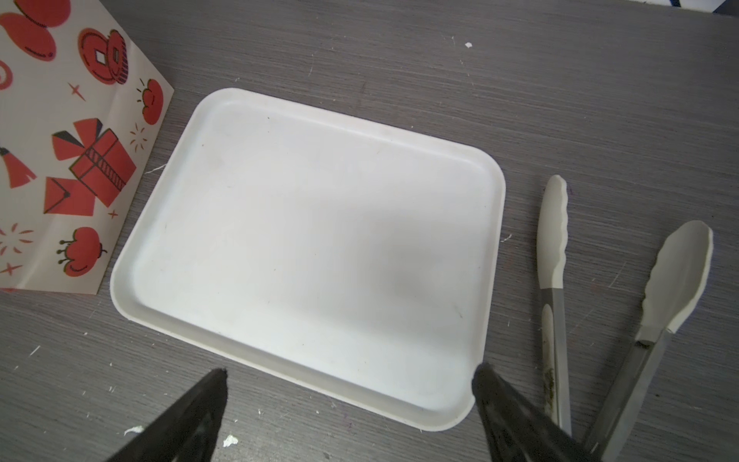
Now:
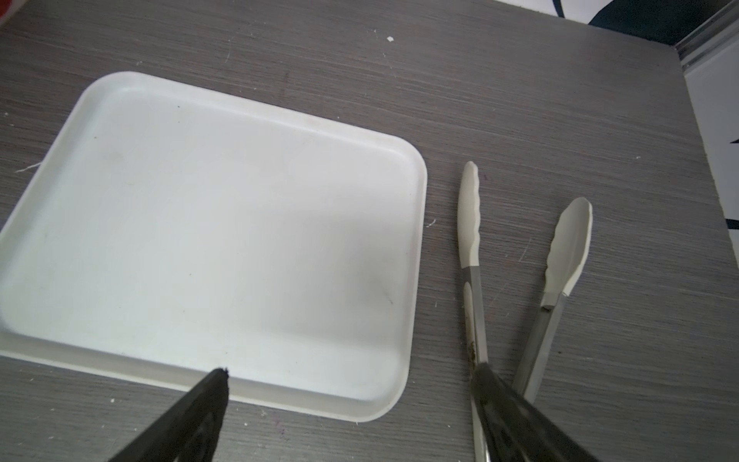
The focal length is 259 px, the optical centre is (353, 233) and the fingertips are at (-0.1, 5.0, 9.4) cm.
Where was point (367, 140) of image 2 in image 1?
[441, 150]
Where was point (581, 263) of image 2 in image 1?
[695, 298]
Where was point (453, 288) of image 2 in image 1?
[529, 309]
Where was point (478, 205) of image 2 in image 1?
[565, 223]
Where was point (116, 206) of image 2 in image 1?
[218, 204]
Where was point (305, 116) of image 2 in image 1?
[380, 126]
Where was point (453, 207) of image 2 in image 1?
[532, 222]
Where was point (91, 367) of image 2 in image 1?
[195, 340]
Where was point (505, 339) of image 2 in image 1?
[588, 371]
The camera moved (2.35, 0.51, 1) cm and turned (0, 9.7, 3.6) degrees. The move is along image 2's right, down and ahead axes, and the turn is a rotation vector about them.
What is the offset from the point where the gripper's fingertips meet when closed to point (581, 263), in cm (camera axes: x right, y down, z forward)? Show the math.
In image 1: (695, 298)
Lens distortion: small
Corrected for the turn = (695, 298) rotated by (0, -9.7, -3.6) degrees = (598, 270)
Parallax in x = 598 - 581 = 17 px
Pixels from centre = 598 - 353 = 245 px
Depth = (focal length * move right - pixels from centre * move ahead) / parallax = (259 * 2.35 - 245 * 1) / 17 = (608.65 - 245) / 17 = 363.65 / 17 = 21.4 cm
Right of the camera ≈ 19.0 cm
Down from the camera ≈ 2.3 cm
Offset = (right, down, depth) - fingertips = (19.0, 2.3, 21.4) - (-0.1, 5.0, 9.4) = (19.1, -2.7, 12.0) cm
If I closed now, would that point be between the fingertips? no
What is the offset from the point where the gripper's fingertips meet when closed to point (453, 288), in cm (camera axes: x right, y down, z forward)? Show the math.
In image 1: (529, 309)
Lens distortion: small
Corrected for the turn = (529, 309) rotated by (0, -9.7, -3.6) degrees = (475, 293)
Parallax in x = 475 - 453 = 22 px
Pixels from centre = 475 - 353 = 122 px
Depth = (focal length * move right - pixels from centre * move ahead) / parallax = (259 * 2.35 - 122 * 1) / 22 = (608.65 - 122) / 22 = 486.65 / 22 = 22.1 cm
Right of the camera ≈ 8.6 cm
Down from the camera ≈ 4.5 cm
Offset = (right, down, depth) - fingertips = (8.6, 4.5, 22.1) - (-0.1, 5.0, 9.4) = (8.7, -0.5, 12.7) cm
If I closed now, would that point be between the fingertips? no
